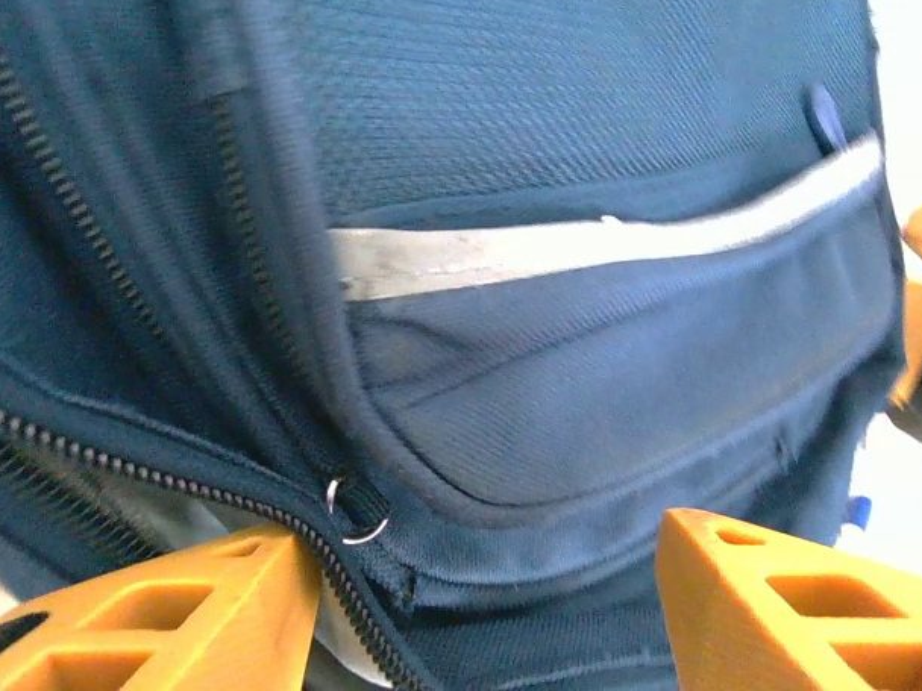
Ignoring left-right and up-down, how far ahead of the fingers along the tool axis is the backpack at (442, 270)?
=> ~18 millimetres
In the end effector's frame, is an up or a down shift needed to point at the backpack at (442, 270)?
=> up
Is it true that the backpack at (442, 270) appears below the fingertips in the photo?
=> no
